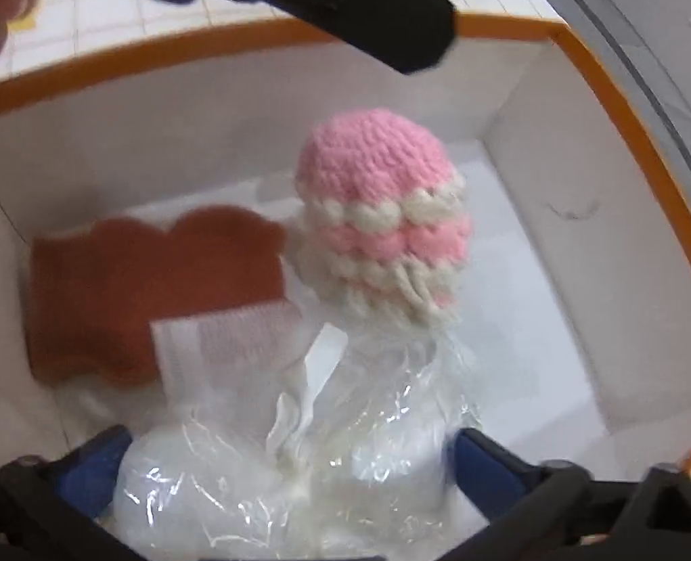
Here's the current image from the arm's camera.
1. Please tell me the depth of the point at column 635, row 39 as seen from the camera. (Unit: metres) Format: JSON
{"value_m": 1.322}
2. Quick sanity check: the point at column 547, row 351 more than 0.1m out from the camera? Format: JSON
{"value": true}
3. Tell me if the point at column 96, row 30 is farther away than the point at column 683, row 158. Format: JSON
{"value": false}
4. The point at column 683, row 158 from the point at column 547, row 351, distance? (Unit: metres) Format: JSON
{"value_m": 1.213}
5. Estimate the distance that separates the point at column 467, row 70 and the point at column 96, row 30. (Unit: metres) Format: JSON
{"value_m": 0.251}
6. Measure the straight-line distance from the point at column 273, row 149 to the point at column 616, row 49. (Unit: metres) Format: JSON
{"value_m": 1.436}
7. Judging by depth only, is the point at column 273, row 149 nearer to the viewer than the point at column 616, row 49? Format: JSON
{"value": true}
